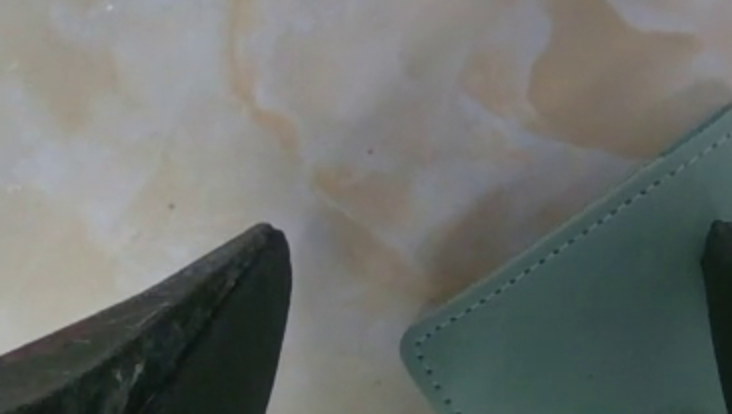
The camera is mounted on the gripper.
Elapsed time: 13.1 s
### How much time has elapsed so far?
The elapsed time is 13.1 seconds.

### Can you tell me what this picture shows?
A flat, green, stitched item lies on a cream and tan marbled surface, with dark gripper fingers at the edges of the view.

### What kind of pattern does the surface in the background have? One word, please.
Marbled

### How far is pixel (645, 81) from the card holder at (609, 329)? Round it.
About 5 cm

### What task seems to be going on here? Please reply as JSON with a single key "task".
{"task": "possibly reaching for or handling a flat green stitched item"}

